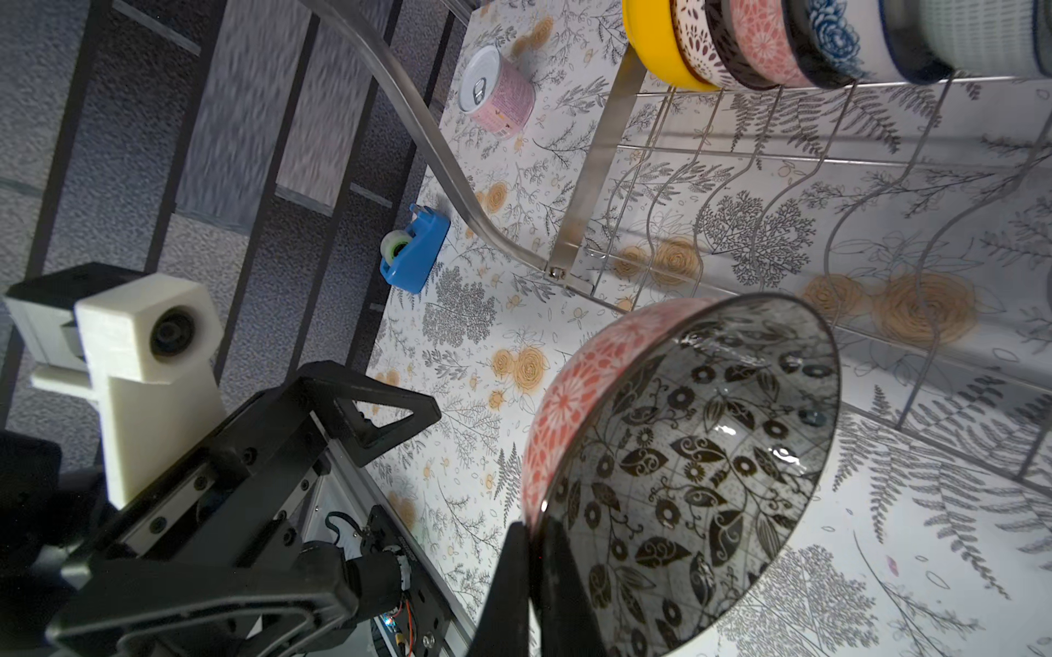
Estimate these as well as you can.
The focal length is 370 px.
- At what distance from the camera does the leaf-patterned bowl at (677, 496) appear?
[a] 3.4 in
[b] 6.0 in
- b
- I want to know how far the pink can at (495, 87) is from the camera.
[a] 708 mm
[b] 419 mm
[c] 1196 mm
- b
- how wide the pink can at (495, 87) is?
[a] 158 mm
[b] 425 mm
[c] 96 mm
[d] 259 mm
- c
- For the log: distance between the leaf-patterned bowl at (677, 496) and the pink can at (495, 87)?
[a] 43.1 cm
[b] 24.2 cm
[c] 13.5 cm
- a
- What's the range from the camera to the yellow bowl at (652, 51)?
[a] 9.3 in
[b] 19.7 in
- a
